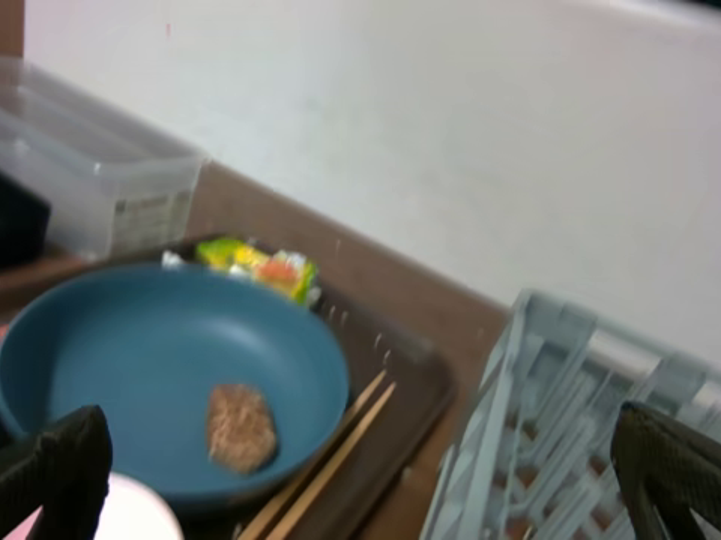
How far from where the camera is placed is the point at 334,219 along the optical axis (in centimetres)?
70.6

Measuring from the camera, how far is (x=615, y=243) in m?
0.551

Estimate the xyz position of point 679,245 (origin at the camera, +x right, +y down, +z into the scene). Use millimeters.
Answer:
(347, -27, 522)

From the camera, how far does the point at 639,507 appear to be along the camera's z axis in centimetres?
8.3

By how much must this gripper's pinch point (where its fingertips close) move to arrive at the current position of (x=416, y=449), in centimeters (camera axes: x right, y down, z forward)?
(4.1, 9.8, 26.3)

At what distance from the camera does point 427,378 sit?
17.25 inches

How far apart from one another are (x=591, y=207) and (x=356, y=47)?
353 millimetres

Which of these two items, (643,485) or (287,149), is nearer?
(643,485)

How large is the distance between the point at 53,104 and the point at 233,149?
0.245m

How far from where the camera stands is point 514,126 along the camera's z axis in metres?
0.567

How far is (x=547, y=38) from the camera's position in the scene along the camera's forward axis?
53.0 centimetres

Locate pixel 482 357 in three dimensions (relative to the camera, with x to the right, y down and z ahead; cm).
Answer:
(12.7, 9.1, 50.4)

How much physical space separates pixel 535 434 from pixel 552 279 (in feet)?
0.789

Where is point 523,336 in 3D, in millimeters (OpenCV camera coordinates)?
(149, 61, 445)

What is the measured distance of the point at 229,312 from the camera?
1.275ft

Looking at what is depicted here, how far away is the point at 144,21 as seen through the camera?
2.522 feet

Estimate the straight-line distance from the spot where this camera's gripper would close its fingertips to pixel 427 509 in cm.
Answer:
25.5

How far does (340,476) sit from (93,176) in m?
0.299

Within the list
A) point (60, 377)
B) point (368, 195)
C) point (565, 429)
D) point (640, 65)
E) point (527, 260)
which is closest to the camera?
point (60, 377)

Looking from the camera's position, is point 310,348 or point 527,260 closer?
point 310,348

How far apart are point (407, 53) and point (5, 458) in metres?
0.617

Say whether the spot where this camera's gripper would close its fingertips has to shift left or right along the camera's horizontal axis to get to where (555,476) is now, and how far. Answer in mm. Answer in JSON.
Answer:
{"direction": "right", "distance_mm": 143}

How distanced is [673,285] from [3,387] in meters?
0.603

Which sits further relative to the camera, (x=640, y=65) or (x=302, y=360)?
(x=640, y=65)

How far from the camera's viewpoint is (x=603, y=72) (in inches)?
20.29

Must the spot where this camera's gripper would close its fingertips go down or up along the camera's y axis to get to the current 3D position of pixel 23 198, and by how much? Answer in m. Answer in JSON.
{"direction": "up", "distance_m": 0.098}

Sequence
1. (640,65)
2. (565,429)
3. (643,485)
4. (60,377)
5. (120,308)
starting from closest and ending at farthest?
(643,485), (60,377), (120,308), (565,429), (640,65)
